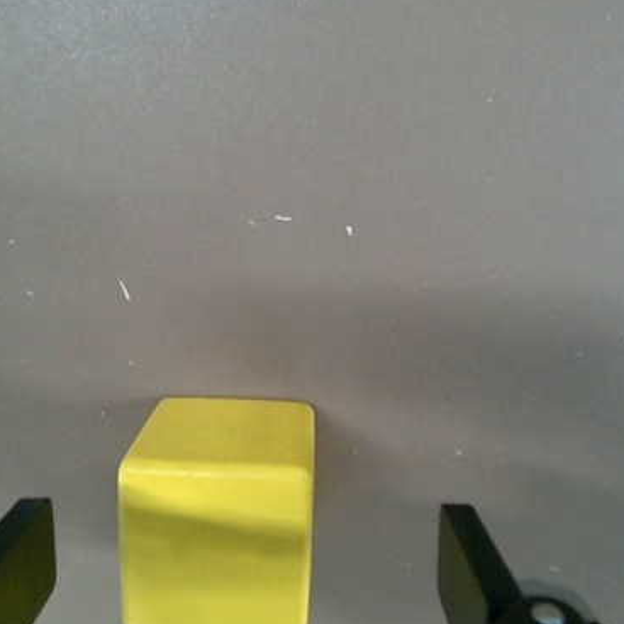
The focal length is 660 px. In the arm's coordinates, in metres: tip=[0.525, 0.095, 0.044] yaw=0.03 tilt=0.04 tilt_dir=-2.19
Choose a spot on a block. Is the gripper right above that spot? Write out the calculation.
Block: pixel (217, 472)
Going straight down, the gripper lands at: (253, 512)
Offset right in the picture: about -0.009 m
Offset up in the picture: about 0.010 m
Picture right, in the arm's axes = (cos(yaw), sin(yaw)) = (cos(0.03), sin(0.03)) = (1.000, 0.030)
Picture up, in the arm's axes = (-sin(yaw), cos(yaw)) = (-0.030, 1.000)
Move = offset right * picture right + offset up * picture up = -0.009 * (1.000, 0.030) + 0.010 * (-0.030, 1.000) = (-0.009, 0.010) m
Goal = tip + move = (0.525, 0.095) + (-0.009, 0.010) = (0.516, 0.105) m
Length of the move = sqrt((-0.009)^2 + 0.010^2) = 0.013 m
Lined up (within 0.02 m)? 0.013 < 0.02, so yes
